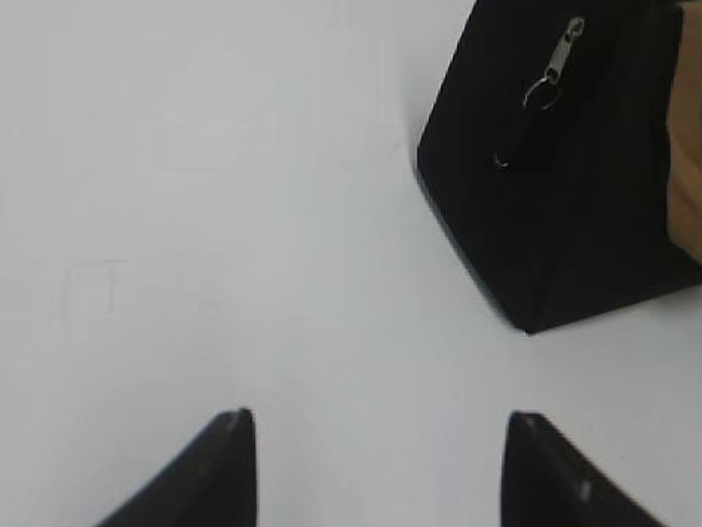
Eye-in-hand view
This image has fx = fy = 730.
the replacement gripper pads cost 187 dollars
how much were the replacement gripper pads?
187 dollars

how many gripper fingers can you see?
two

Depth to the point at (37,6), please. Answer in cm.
The image puts the point at (37,6) at a depth of 61.3 cm.

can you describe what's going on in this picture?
a black item with a metal zipper pull sits toward the upper right on a plain, pale surface, with something brown at the right edge. two dark, blurry gripper fingers poke in from the bottom, and the rest of the view is mostly empty.

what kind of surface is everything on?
a plain, pale whitish-grey surface

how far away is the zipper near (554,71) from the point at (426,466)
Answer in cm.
The Euclidean distance from the point at (426,466) to the zipper near (554,71) measures 20.7 cm.

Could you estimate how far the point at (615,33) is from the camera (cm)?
The image puts the point at (615,33) at a depth of 32.9 cm.

